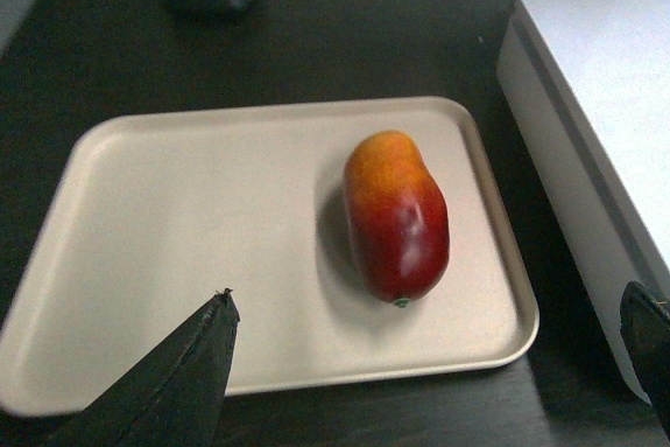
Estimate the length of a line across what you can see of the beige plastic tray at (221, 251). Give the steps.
True span ≈ 30.2 cm
Opposite edges: (24, 273), (506, 221)
Span in the image = √((506 − 24)² + (273 − 221)²) = 485 px
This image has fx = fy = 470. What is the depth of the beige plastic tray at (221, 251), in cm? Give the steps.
Distance = focal length × true span / span in the image = 470 × 30.2 / 485 = 29.3 cm
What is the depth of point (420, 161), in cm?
29.1
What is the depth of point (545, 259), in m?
0.302
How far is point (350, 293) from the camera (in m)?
0.284
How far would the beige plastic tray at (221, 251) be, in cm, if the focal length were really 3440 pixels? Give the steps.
Distance = focal length × true span / span in the image = 3440 × 30.2 / 485 = 214.2 cm
